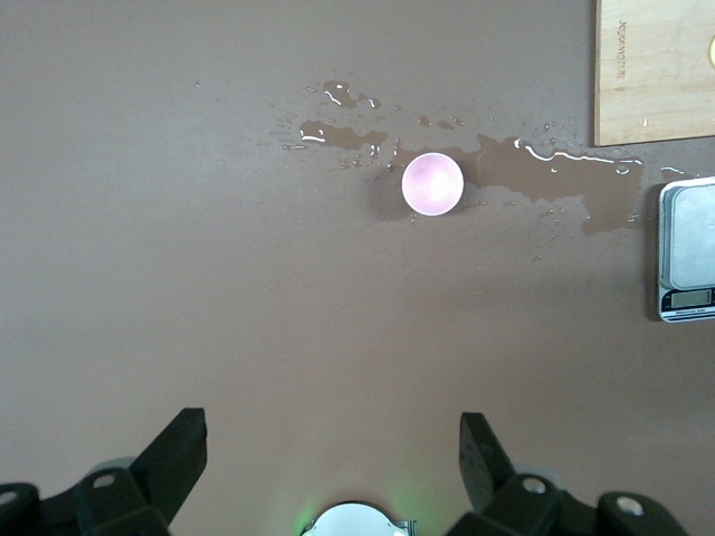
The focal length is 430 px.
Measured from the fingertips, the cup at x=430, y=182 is 44.7 cm away.
